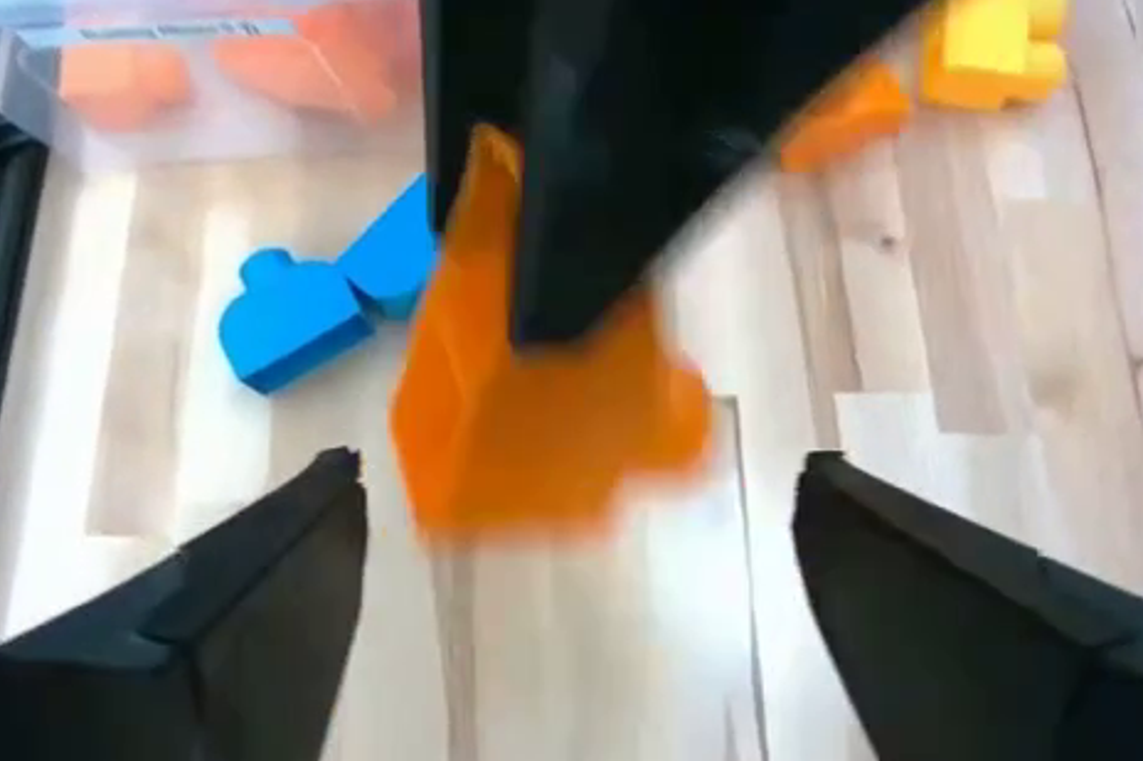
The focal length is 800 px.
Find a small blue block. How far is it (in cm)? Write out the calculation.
Pixel: (294, 323)
Endpoints: (222, 346), (343, 279)
Span in pixels = √((343 - 222)² + (346 - 279)²) = 138 px
Real span ≈ 6.2 cm
Depth = focal length × real span / span in pixels = 800 × 6.2 / 138 = 35.9 cm
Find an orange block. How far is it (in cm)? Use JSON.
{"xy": [523, 427], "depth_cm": 10.4}
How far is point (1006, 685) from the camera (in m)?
0.066
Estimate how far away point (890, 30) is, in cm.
7.2
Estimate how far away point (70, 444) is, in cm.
38.6
